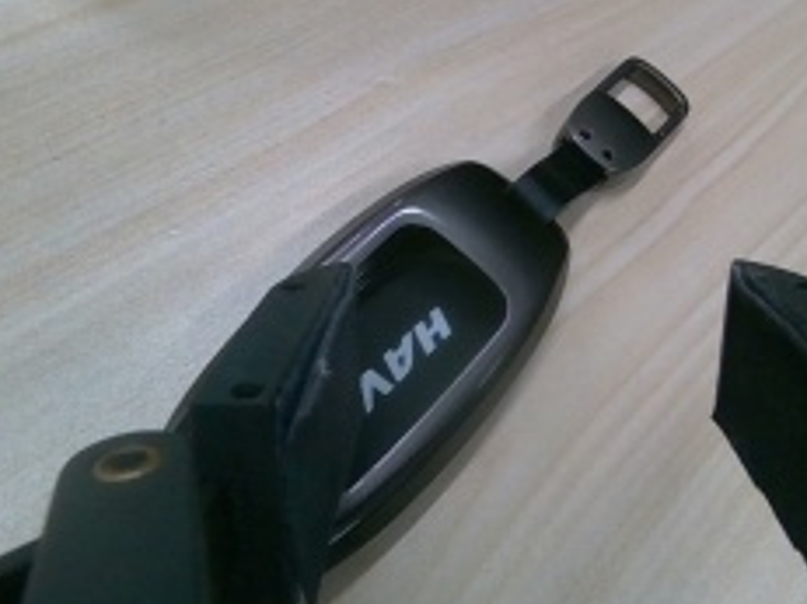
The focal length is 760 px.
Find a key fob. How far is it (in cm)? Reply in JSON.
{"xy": [455, 249], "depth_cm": 14.7}
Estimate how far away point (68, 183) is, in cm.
14.1
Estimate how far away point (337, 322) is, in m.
0.092
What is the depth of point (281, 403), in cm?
7.3
